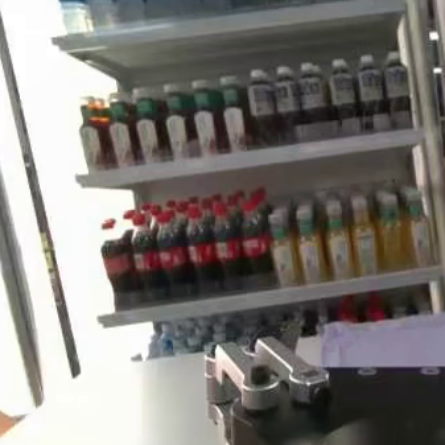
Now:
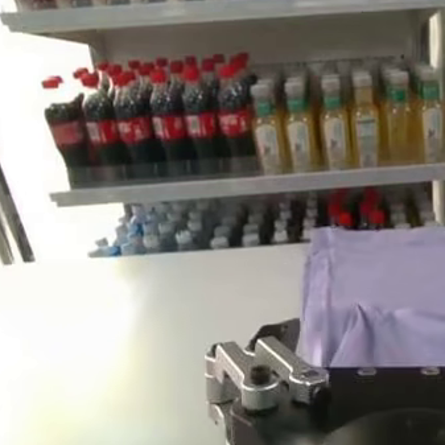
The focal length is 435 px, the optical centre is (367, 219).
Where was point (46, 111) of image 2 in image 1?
[102, 247]
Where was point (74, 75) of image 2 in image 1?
[124, 217]
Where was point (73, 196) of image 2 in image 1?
[117, 317]
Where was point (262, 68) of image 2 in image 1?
[276, 199]
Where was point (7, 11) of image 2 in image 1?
[80, 173]
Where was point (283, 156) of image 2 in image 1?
[296, 271]
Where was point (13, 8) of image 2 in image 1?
[86, 171]
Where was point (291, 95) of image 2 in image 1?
[301, 220]
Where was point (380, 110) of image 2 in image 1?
[376, 226]
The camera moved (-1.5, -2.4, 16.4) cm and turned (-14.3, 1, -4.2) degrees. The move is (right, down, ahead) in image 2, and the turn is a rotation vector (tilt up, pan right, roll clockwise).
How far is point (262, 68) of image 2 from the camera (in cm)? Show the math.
In image 1: (276, 199)
Lens distortion: small
With the camera's turn undone = (276, 199) rotated by (14.3, -1, 4.2) degrees = (270, 79)
Disparity in y = 79 - 68 = 11 px
Pixels from centre = 79 - 219 = -140 px
Depth = (focal length * move down - pixels from centre * move ahead) / disparity = (435 * (-2.4) - (-140) * 16.4) / 11 = (-1044 - (-2296)) / 11 = 1252 / 11 = 113.8 cm
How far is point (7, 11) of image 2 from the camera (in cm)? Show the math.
In image 1: (80, 173)
Lens distortion: small
With the camera's turn undone = (80, 173) rotated by (14.3, -1, 4.2) degrees = (58, 33)
Disparity in x = 58 - 7 = 51 px
Pixels from centre = 58 - 367 = -309 px
Depth = (focal length * move right - pixels from centre * move ahead) / disparity = (435 * (-1.5) - (-309) * 16.4) / 51 = (-652.5 - (-5067.6)) / 51 = 4415.1 / 51 = 86.6 cm
